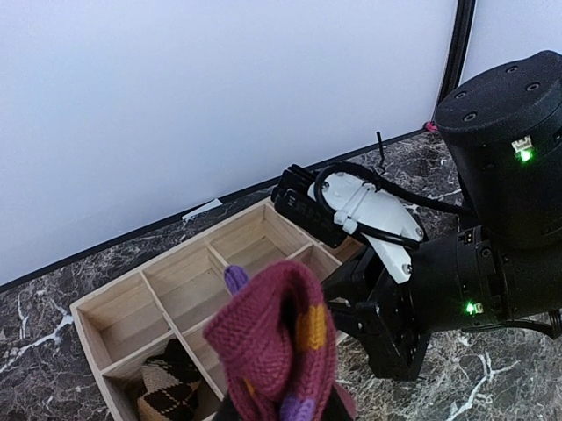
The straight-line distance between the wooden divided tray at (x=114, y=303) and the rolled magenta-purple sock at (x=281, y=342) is 10.0in.
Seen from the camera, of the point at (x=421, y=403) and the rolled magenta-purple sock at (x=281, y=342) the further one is the point at (x=421, y=403).
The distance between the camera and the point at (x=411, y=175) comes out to 18.3in.
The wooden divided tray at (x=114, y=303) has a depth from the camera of 10.1in.
